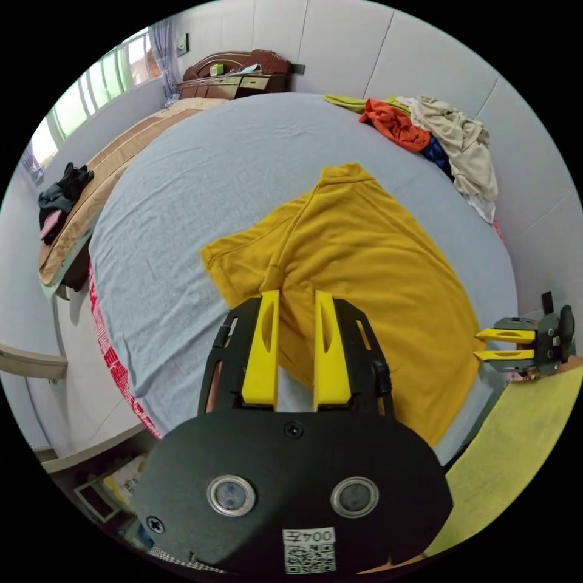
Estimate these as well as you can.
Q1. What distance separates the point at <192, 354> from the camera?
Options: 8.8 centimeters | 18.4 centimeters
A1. 18.4 centimeters

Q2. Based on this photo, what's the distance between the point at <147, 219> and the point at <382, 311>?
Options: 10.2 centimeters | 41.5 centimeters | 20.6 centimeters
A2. 41.5 centimeters

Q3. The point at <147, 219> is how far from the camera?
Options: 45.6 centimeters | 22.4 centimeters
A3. 22.4 centimeters

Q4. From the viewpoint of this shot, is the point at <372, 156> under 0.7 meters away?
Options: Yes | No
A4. Yes

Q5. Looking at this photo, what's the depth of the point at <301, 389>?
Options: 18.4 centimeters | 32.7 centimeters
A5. 18.4 centimeters

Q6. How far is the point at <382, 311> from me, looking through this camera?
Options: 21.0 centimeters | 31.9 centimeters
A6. 21.0 centimeters

